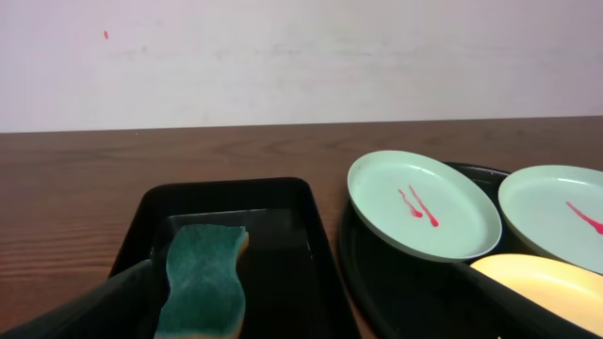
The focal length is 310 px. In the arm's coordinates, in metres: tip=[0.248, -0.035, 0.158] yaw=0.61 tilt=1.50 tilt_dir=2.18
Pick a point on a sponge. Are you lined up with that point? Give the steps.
Sponge: at (203, 277)
Where the gripper would land if lowered straight down: below the picture
Error right in the picture ≈ -0.077 m
Error up in the picture ≈ 0.113 m
Picture right, in the arm's axes = (cos(yaw), sin(yaw)) = (cos(0.61), sin(0.61)) = (0.820, 0.573)
Picture up, in the arm's axes = (-sin(yaw), cos(yaw)) = (-0.573, 0.820)
Move = error right × picture right + error up × picture up = -0.077 × (0.820, 0.573) + 0.113 × (-0.573, 0.820) = (-0.128, 0.049) m
Goal = tip + move = (0.248, -0.035) + (-0.128, 0.049) = (0.120, 0.014) m
Distance to move = √((-0.128)² + 0.049²) = 0.137 m
Lined up (within 0.02 m)? 0.137 ≥ 0.02, so no
